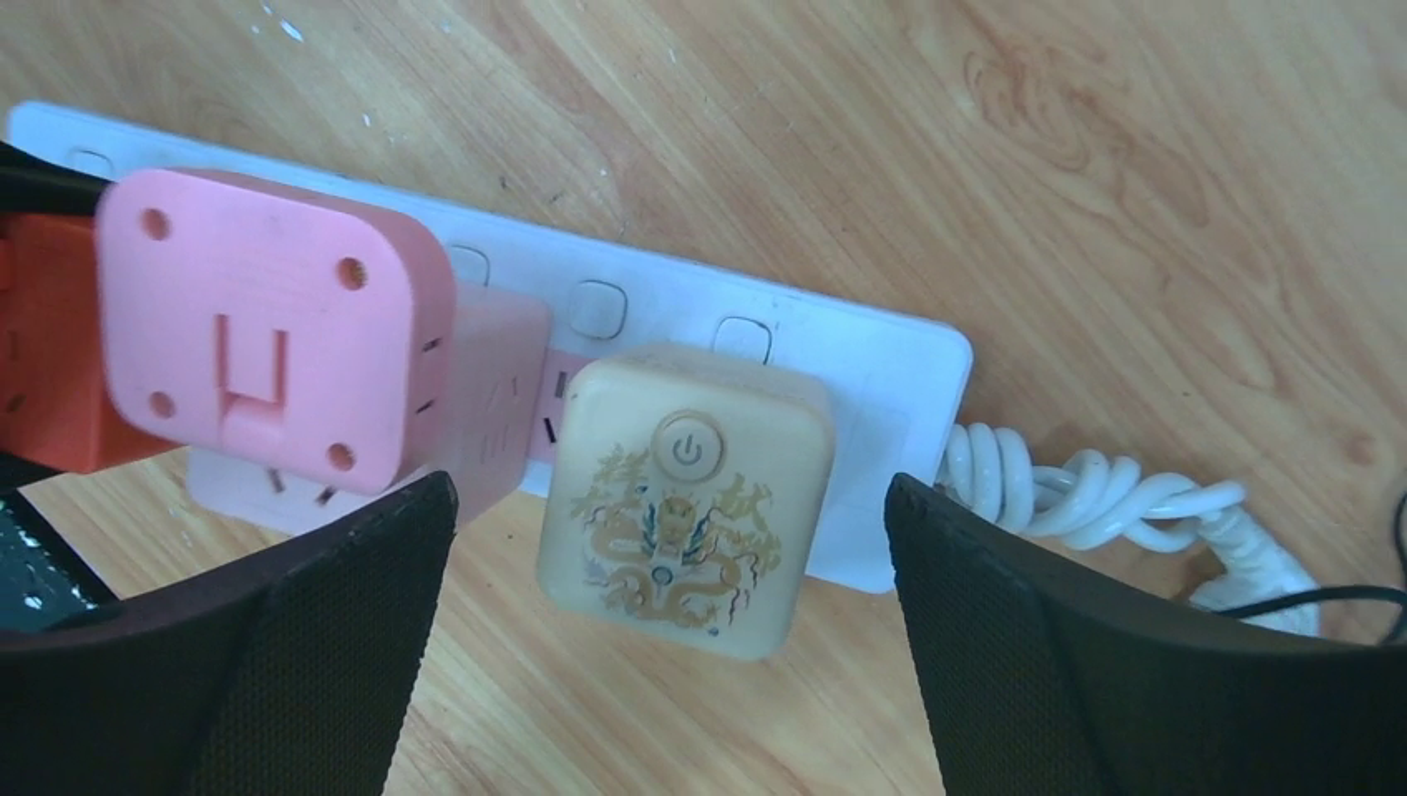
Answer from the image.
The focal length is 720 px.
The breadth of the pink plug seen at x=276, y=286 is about 6.8 centimetres.
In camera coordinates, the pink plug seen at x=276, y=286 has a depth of 12.8 centimetres.
